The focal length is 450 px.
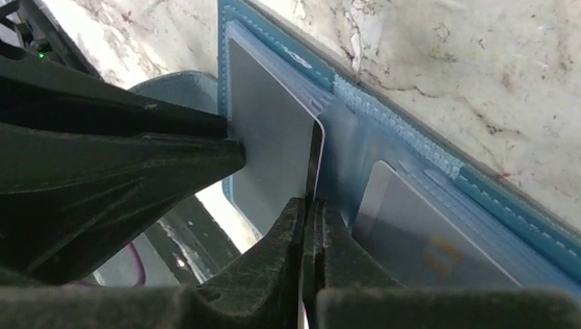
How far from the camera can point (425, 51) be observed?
0.336ft

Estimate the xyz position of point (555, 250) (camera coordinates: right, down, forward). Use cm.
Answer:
(5.6, 1.8, 9.1)

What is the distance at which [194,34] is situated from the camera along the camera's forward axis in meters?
0.19

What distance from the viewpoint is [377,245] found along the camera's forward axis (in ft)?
0.42

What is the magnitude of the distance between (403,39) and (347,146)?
0.04 metres

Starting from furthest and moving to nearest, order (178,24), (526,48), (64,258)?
(178,24) > (64,258) > (526,48)

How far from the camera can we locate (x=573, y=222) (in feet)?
0.29

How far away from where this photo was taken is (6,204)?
0.452ft

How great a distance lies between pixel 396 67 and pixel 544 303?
87 mm

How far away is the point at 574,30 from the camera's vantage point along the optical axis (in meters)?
0.07

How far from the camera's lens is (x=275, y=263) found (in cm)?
9.1

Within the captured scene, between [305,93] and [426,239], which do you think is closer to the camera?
[426,239]

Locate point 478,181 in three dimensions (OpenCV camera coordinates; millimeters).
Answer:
(43, 4, 100)

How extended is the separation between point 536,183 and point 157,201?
12.9 cm

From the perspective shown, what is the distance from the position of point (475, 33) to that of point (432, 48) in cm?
1.2

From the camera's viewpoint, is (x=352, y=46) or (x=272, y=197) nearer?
(x=352, y=46)

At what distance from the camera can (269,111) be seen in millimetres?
152

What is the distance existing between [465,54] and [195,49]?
5.03 inches

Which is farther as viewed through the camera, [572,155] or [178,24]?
[178,24]

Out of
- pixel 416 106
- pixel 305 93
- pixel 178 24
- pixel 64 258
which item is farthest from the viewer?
pixel 178 24

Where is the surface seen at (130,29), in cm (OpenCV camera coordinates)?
(-8.4, -7.1, 24.4)

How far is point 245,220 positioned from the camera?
0.22m

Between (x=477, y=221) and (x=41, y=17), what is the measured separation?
15.27 inches
